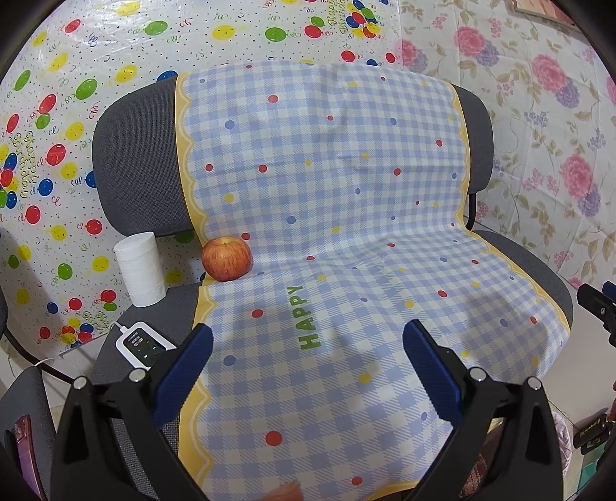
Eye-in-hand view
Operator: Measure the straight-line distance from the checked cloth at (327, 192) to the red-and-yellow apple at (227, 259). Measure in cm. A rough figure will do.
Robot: 20 cm
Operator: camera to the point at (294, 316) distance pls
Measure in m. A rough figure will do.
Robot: 0.30 m
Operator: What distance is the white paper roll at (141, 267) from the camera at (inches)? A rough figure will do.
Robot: 12 in
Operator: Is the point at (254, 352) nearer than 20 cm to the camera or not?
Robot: No
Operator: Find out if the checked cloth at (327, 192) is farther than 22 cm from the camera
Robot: Yes
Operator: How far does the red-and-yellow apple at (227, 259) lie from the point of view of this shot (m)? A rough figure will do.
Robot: 0.35 m
